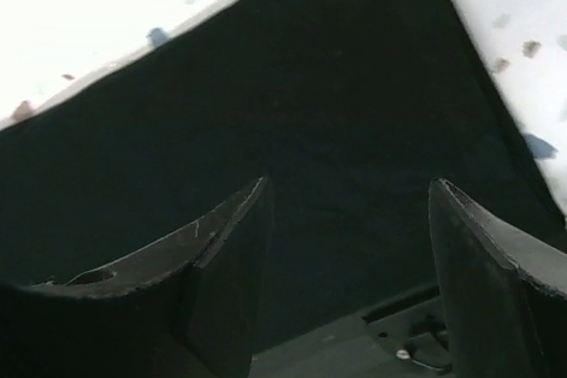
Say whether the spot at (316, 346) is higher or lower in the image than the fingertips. Lower
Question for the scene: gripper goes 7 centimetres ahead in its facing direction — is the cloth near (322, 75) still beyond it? Yes
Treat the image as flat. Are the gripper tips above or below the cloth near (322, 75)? Below
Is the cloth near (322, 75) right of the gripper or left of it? Left
